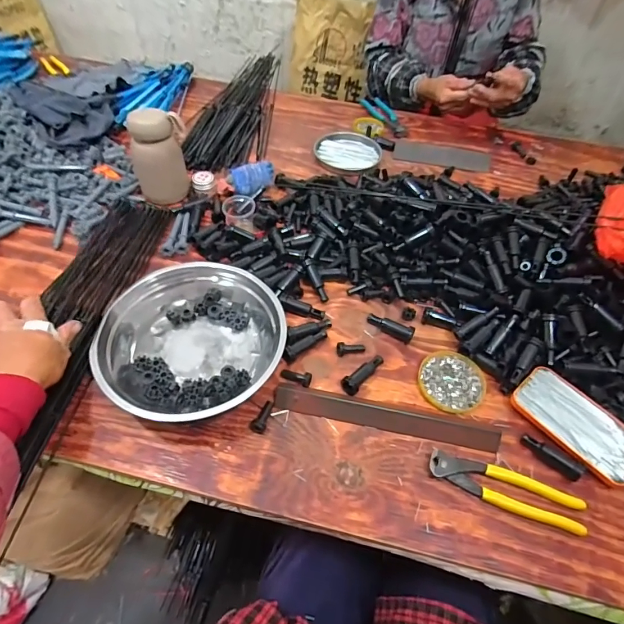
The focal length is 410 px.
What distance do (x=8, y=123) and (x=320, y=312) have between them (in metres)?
0.679

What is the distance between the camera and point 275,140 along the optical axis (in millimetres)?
882

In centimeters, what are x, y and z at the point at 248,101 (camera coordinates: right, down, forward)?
(-14.7, -48.8, 95.3)

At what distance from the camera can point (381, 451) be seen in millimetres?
474

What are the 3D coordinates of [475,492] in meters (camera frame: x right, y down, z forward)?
(0.180, 0.199, 0.451)

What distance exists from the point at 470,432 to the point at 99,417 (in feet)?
1.440

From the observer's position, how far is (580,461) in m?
0.467

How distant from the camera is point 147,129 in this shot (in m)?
0.630

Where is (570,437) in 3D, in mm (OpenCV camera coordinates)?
(311, 150, 493)

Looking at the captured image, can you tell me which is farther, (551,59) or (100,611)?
(551,59)

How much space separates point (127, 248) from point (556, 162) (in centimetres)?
88.4

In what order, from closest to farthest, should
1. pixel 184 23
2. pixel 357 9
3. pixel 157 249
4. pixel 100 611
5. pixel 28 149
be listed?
pixel 157 249 → pixel 28 149 → pixel 100 611 → pixel 357 9 → pixel 184 23

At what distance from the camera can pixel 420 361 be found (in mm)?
549

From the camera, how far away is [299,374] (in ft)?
1.725

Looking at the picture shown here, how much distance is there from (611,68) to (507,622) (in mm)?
1860

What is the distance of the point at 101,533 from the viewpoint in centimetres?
97.9

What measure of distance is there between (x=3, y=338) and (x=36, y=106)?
1.847 feet

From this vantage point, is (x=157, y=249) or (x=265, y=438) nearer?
(x=265, y=438)

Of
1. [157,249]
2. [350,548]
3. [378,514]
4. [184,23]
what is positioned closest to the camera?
[378,514]

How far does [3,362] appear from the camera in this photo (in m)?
0.425

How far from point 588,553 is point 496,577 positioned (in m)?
0.099

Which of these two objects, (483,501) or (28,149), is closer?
(483,501)

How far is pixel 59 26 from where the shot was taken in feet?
6.008
